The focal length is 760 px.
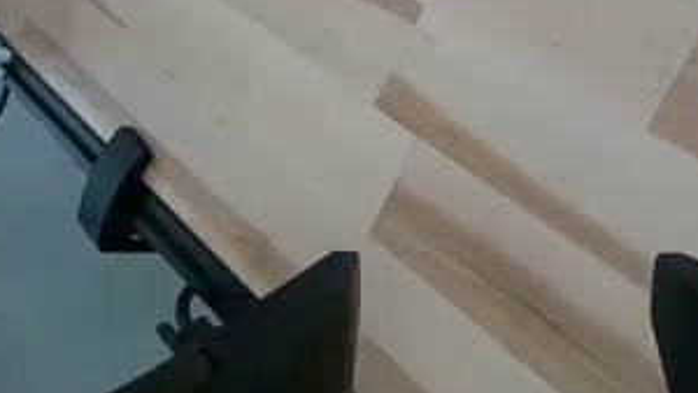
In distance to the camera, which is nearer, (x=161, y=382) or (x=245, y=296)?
(x=161, y=382)

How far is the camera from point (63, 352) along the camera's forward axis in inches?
81.59

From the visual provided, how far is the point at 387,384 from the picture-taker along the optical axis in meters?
0.28

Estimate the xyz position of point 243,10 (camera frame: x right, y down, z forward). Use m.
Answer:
(-0.048, -0.086, 0.352)

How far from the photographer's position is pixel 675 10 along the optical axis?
0.22 m

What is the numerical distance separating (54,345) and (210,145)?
1.92 meters

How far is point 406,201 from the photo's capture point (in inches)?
11.23

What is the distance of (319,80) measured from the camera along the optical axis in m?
0.32

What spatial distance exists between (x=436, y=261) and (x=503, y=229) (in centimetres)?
3.0

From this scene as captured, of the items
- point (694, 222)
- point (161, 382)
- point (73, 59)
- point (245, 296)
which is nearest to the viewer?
point (161, 382)

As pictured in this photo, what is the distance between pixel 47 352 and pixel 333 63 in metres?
2.02

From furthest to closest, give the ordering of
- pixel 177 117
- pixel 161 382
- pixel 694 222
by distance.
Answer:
pixel 177 117
pixel 694 222
pixel 161 382

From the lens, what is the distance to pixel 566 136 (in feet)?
0.81

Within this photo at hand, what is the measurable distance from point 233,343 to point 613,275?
0.596 ft

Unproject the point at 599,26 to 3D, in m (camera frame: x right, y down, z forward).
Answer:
(0.083, -0.056, 0.239)

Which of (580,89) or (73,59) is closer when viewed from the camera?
(580,89)

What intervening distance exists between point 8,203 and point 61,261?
345 mm

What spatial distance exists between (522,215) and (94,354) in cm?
189.9

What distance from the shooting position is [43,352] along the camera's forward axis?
7.009ft

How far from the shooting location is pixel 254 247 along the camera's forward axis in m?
0.34

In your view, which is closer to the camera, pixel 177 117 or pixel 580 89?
pixel 580 89

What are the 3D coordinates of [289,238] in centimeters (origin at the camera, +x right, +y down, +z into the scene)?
(-2.4, 1.7, 32.3)

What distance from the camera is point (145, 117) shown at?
0.39 metres
